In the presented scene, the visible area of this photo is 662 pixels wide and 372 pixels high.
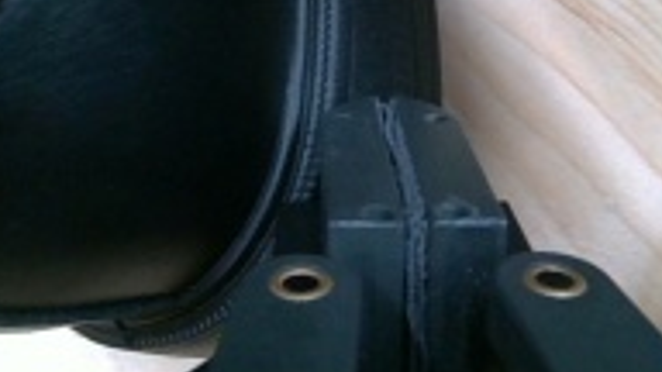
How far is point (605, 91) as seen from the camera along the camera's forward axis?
0.613 feet

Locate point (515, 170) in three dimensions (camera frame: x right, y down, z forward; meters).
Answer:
(0.044, -0.004, 0.181)

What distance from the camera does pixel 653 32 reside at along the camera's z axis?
19.1 centimetres

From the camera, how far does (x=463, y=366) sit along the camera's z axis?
84mm

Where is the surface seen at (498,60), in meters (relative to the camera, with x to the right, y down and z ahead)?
(0.041, -0.031, 0.185)

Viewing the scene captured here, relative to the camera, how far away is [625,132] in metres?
0.18

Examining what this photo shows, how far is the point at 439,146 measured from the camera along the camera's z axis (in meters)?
0.09

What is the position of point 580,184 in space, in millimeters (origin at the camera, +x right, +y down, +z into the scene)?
(60, -1, 182)

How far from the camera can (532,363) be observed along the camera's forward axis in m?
0.07

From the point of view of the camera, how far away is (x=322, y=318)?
2.69 inches

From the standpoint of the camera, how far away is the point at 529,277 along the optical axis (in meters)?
0.07

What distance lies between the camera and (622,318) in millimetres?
68
